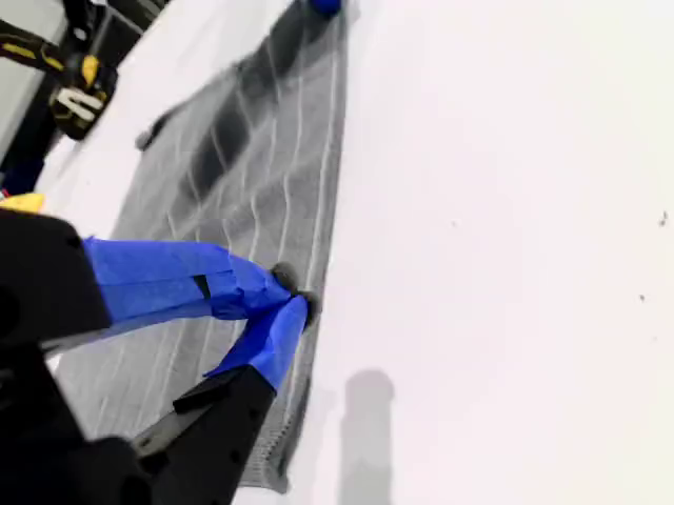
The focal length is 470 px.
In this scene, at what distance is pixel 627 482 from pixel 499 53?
0.479ft

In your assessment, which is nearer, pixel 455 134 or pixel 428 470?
pixel 428 470

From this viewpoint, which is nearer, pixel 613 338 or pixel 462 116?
pixel 613 338

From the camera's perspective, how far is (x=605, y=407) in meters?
0.12

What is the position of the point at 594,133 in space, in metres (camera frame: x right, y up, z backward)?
(0.076, 0.035, -0.143)

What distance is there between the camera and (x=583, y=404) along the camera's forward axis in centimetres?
12.0

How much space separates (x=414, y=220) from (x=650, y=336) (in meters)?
0.08

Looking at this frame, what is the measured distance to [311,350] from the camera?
0.19 meters

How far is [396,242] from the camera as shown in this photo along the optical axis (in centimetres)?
17.9

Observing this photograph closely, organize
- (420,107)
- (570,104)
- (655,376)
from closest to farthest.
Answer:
1. (655,376)
2. (570,104)
3. (420,107)

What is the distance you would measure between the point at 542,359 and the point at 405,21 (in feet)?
0.56

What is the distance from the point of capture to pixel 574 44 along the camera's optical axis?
0.16 metres

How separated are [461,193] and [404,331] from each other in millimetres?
53

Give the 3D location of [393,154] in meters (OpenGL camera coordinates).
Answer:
(0.022, 0.041, -0.197)

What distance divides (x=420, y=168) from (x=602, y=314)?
86 millimetres

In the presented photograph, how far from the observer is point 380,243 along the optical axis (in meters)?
0.18

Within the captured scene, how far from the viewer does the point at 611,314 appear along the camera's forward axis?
12.3 cm

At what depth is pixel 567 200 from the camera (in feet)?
0.46

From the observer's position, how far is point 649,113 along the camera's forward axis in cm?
13.4

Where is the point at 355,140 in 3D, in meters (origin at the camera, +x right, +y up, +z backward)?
(0.007, 0.051, -0.218)

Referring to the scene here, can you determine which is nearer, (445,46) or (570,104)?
(570,104)

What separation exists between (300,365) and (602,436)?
105mm

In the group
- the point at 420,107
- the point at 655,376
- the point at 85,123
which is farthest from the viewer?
the point at 85,123
